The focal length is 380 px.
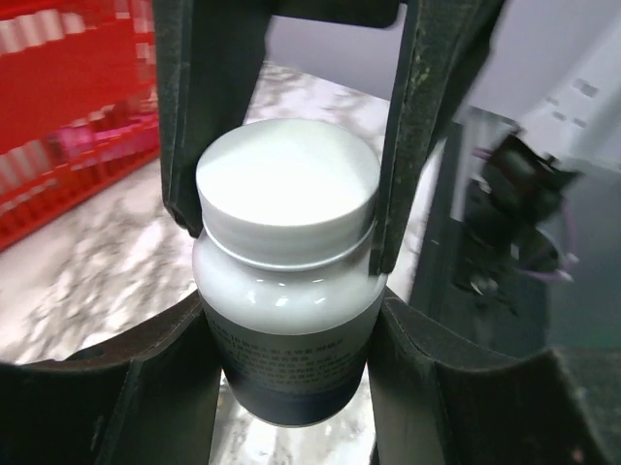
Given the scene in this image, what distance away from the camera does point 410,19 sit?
0.199 ft

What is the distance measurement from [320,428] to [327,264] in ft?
0.976

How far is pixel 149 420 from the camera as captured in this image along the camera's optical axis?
0.074m

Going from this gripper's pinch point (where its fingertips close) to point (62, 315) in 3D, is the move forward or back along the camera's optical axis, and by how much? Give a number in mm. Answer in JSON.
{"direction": "forward", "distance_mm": 203}

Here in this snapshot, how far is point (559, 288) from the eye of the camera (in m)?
0.465

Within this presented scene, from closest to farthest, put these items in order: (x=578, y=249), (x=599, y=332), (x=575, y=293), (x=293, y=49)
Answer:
1. (x=599, y=332)
2. (x=575, y=293)
3. (x=578, y=249)
4. (x=293, y=49)

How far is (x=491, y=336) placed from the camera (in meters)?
0.409

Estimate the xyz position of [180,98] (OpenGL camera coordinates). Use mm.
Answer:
(-26, 27, -75)

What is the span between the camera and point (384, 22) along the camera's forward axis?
0.114 m

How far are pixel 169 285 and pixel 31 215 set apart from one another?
6.05 inches

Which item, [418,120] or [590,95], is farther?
[590,95]

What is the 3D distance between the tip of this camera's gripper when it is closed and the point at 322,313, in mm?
68

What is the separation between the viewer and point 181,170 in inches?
3.14

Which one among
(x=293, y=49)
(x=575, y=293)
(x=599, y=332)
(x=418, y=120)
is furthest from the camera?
(x=293, y=49)

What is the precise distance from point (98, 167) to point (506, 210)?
45.6 centimetres

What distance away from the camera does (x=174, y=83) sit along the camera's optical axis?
0.241 feet

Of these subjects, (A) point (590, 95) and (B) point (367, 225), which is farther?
(A) point (590, 95)

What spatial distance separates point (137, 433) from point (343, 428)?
0.980ft

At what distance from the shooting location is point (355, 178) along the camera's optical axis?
0.253 feet

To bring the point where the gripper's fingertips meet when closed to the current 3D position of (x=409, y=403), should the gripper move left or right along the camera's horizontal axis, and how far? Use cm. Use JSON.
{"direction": "right", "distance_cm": 2.6}

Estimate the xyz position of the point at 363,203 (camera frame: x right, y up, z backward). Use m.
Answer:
(0.010, 0.006, -0.073)

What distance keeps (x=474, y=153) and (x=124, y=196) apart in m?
0.524

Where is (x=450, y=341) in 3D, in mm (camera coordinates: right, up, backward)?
(31, -23, -84)

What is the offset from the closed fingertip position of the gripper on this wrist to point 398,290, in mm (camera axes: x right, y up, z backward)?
(103, -41, -281)

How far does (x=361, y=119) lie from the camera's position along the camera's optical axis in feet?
2.061

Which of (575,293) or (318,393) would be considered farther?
(575,293)

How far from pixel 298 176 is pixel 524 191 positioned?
1.243ft
